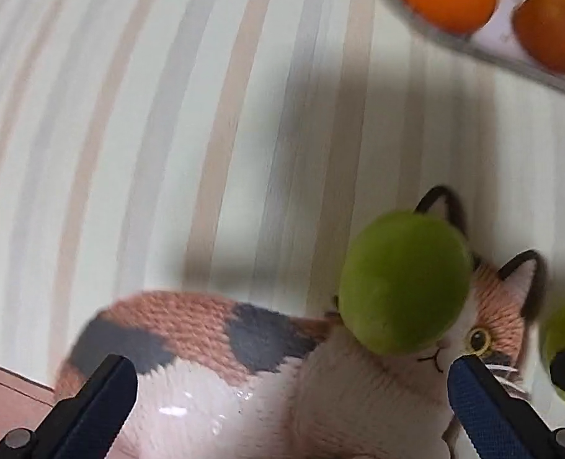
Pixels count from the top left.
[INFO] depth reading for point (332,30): 20.5 cm
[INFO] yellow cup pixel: no yellow cup in this image
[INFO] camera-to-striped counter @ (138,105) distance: 20.2 cm
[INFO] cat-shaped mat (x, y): (263,382)
